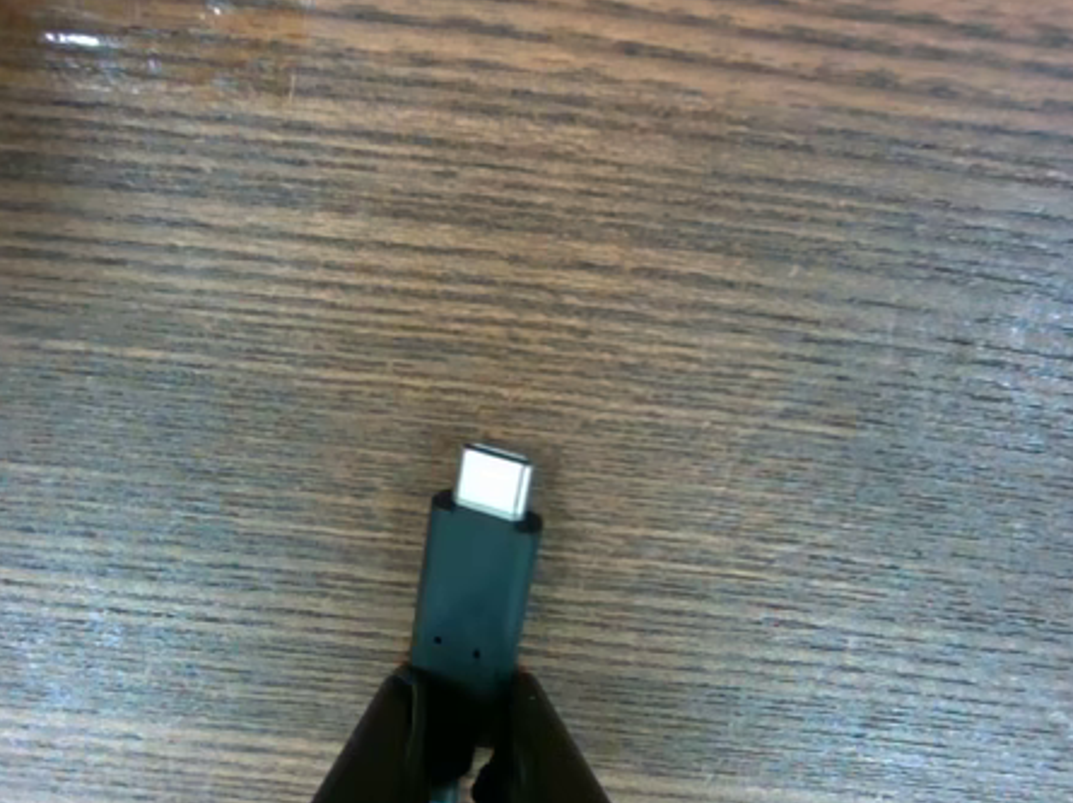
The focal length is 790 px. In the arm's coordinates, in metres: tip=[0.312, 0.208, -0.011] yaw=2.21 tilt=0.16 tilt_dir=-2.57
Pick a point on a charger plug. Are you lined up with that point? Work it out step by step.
Charger plug: at (483, 582)
Where the gripper would land: (461, 709)
Error right in the picture ≈ 0.003 m
Error up in the picture ≈ 0.019 m
Picture right, in the arm's axes = (cos(yaw), sin(yaw)) = (cos(2.21), sin(2.21)) = (-0.597, 0.803)
Picture up, in the arm's axes = (-sin(yaw), cos(yaw)) = (-0.803, -0.597)
Move = error right × picture right + error up × picture up = 0.003 × (-0.597, 0.803) + 0.019 × (-0.803, -0.597) = (-0.017, -0.009) m
Target = tip + move = (0.312, 0.208) + (-0.017, -0.009) = (0.295, 0.199) m
Length of the move = √((-0.017)² + (-0.009)²) = 0.019 m
Lined up (within 0.02 m)? 0.019 < 0.02, so yes
